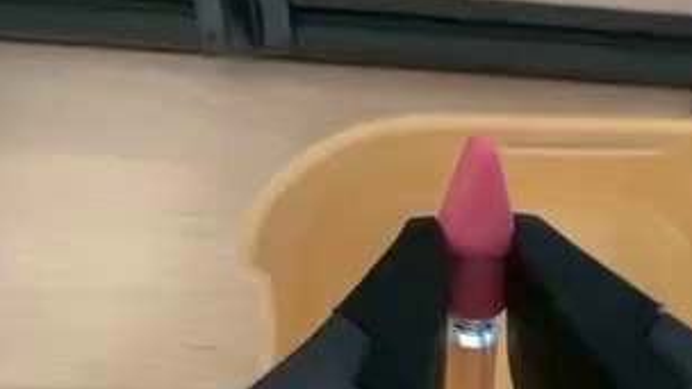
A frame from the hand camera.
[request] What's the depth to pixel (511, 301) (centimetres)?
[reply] approximately 9.9 centimeters
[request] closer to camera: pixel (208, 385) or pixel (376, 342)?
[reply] pixel (376, 342)
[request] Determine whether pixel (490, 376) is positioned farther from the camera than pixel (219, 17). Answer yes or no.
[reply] no
